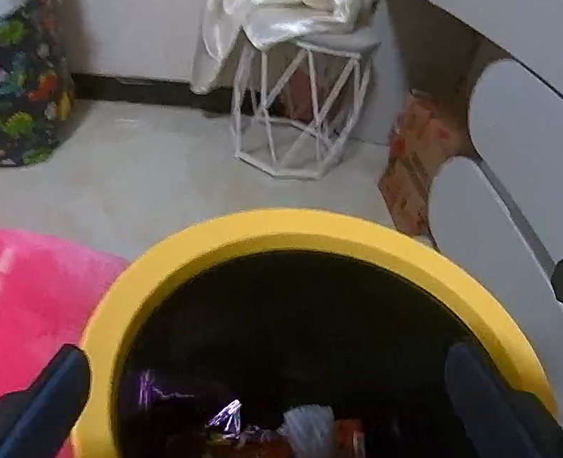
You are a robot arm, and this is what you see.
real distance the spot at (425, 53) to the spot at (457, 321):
122.6 cm
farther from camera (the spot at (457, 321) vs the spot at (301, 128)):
the spot at (301, 128)
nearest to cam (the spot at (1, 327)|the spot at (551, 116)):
the spot at (1, 327)
